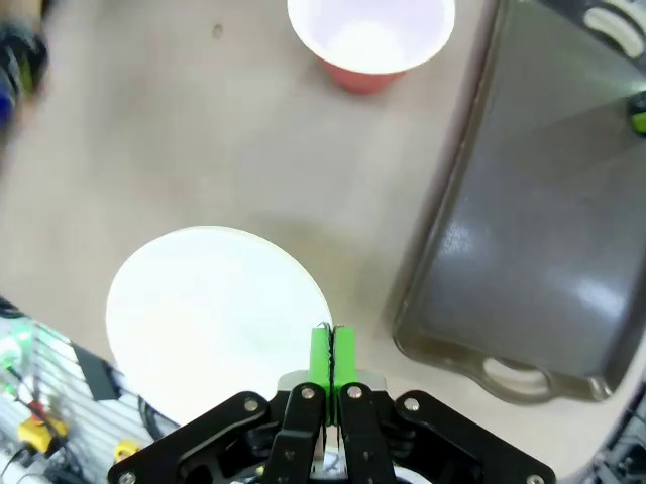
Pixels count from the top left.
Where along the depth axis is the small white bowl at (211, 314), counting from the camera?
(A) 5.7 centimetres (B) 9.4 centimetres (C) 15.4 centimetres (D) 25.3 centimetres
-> (C)
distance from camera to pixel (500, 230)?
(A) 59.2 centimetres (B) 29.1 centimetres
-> (B)
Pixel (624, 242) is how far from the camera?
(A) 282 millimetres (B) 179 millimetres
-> (A)
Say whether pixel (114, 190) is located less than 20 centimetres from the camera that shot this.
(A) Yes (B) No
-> (B)
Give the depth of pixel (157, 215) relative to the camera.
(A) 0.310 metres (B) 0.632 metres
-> (A)
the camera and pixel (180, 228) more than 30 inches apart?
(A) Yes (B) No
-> (B)
